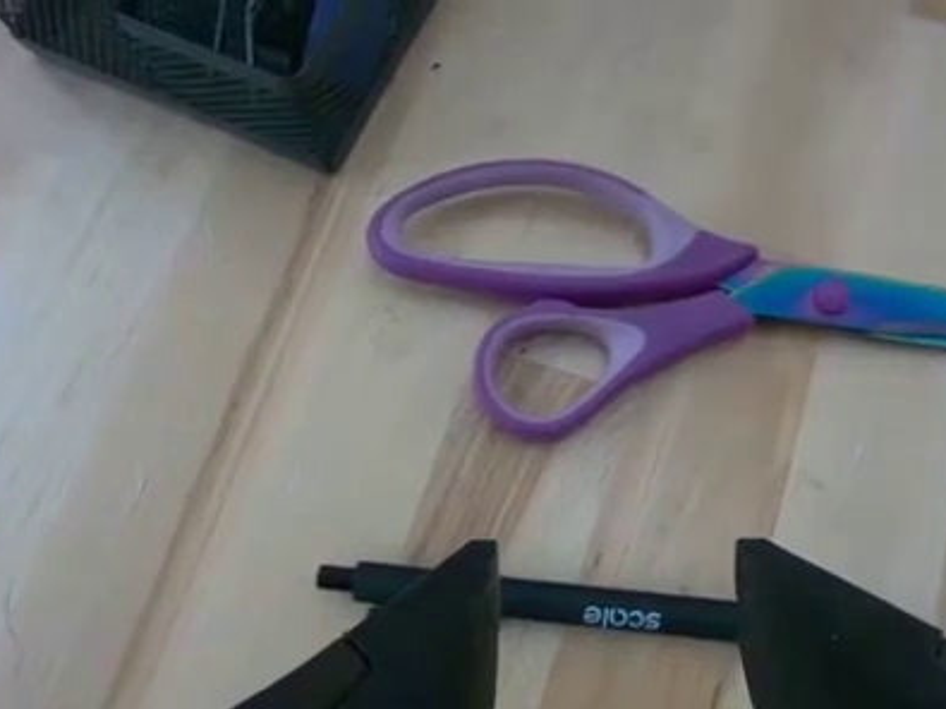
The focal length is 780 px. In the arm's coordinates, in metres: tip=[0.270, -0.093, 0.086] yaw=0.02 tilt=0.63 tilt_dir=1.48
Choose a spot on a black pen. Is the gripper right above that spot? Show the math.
Black pen: at (542, 607)
Spot straight below the gripper: (559, 613)
Error right in the image ~ -0.004 m
Error up in the image ~ 0.001 m
Image right, in the arm's axes = (cos(yaw), sin(yaw)) = (cos(0.02), sin(0.02)) = (1.000, 0.020)
Image up, in the arm's axes = (-sin(yaw), cos(yaw)) = (-0.020, 1.000)
Move = error right * image right + error up * image up = -0.004 * (1.000, 0.020) + 0.001 * (-0.020, 1.000) = (-0.004, 0.001) m
Goal = tip + move = (0.270, -0.093) + (-0.004, 0.001) = (0.266, -0.092) m
Distance to move = sqrt((-0.004)**2 + 0.001**2) = 0.004 m
Lined up (within 0.02 m)? 0.004 < 0.02, so yes
